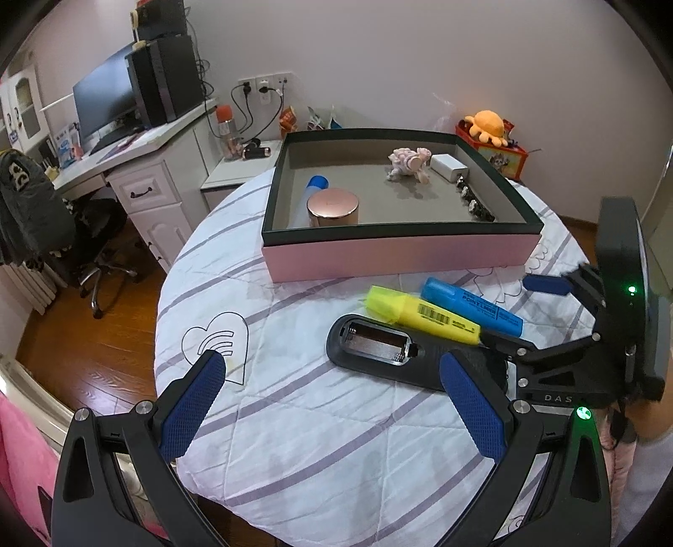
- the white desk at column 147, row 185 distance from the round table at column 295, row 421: 92.2 centimeters
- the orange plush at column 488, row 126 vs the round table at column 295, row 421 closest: the round table
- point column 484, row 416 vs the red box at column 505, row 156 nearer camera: point column 484, row 416
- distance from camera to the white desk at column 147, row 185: 70.3 centimeters
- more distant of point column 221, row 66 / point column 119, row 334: point column 119, row 334
